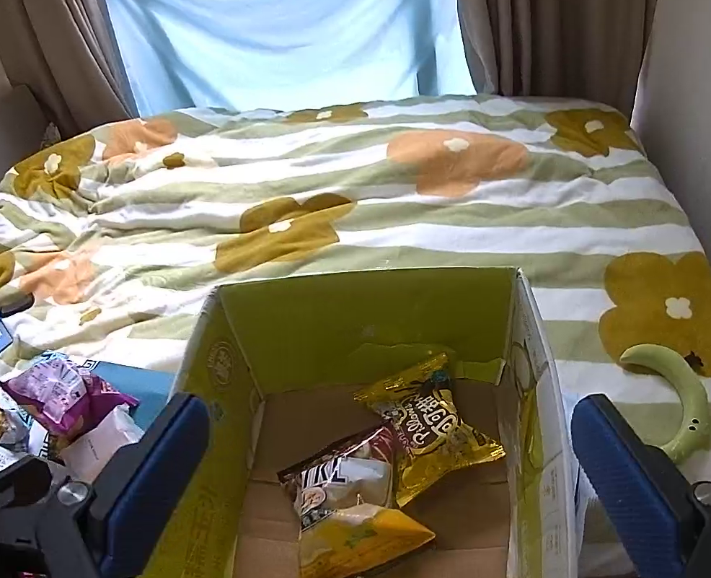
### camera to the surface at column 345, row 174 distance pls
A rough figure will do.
It's 91 cm away.

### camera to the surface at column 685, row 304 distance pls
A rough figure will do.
It's 56 cm away.

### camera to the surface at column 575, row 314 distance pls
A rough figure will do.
It's 62 cm away.

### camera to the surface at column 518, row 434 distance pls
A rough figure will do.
It's 31 cm away.

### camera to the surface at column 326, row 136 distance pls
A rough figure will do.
It's 103 cm away.

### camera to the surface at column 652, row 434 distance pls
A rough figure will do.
It's 46 cm away.

